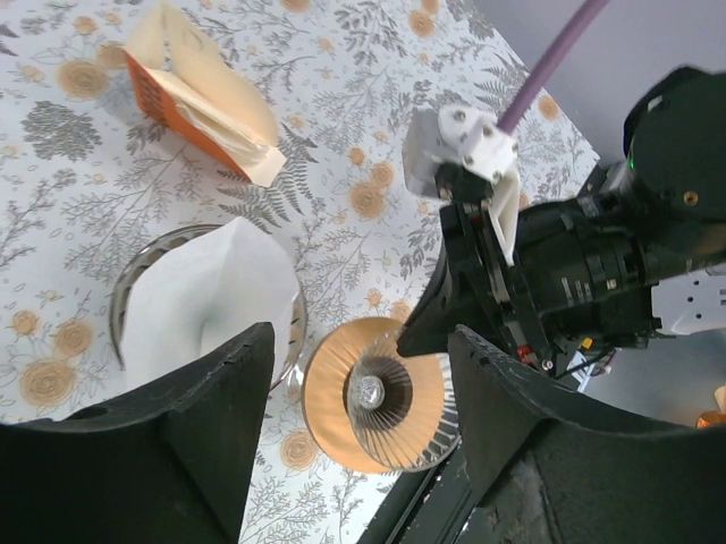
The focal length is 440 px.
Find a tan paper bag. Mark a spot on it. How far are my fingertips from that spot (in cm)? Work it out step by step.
Where the fingertips would meet: at (358, 333), depth ~ 14.9 cm
Tan paper bag: at (200, 99), depth ~ 37.2 cm
Forward = object depth - fingertip depth = 37.2 - 14.9 = 22.3 cm
Right of the fingertips ~ -13.7 cm
Down from the fingertips ~ -16.9 cm
Total distance = sqrt(forward**2 + right**2 + down**2) = sqrt(22.3**2 + (-13.7)**2 + (-16.9)**2) = 31.2 cm
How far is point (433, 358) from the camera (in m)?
0.357
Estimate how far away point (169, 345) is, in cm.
25.3
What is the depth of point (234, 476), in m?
0.106
